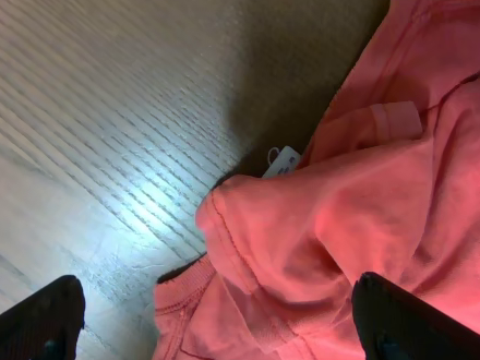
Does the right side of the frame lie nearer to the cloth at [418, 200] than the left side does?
yes

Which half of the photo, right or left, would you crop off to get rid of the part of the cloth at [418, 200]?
right

